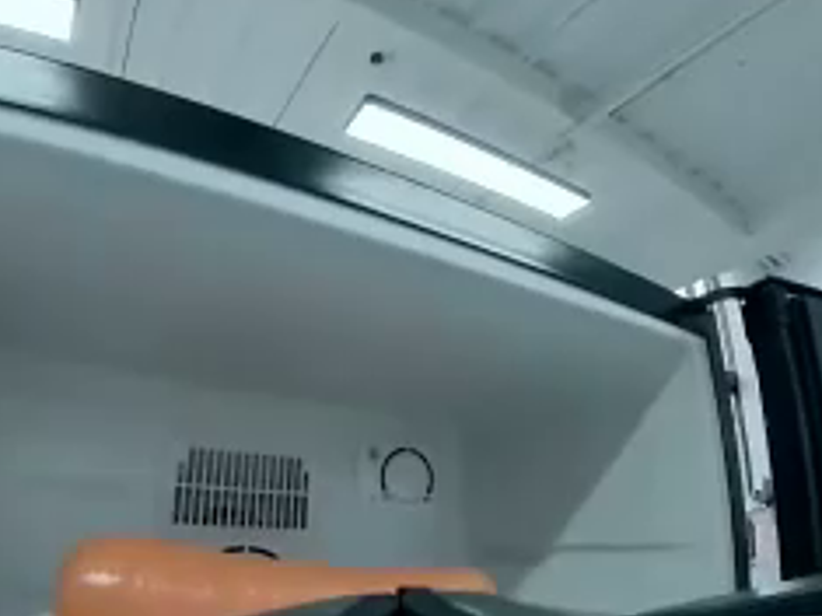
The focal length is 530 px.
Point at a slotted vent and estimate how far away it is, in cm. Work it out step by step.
Location: (225, 488)
Edge pixels: (177, 487), (306, 492)
Span in the image = √((306 - 177)² + (492 - 487)²) = 129 px
Actual span ≈ 8.2 cm
Distance from the camera = focal length · actual span / span in the image = 530 · 8.2 / 129 = 33.7 cm
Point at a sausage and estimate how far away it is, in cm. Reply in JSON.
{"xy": [131, 596], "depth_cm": 15.2}
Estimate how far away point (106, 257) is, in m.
0.18
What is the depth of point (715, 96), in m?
2.09
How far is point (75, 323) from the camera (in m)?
0.23
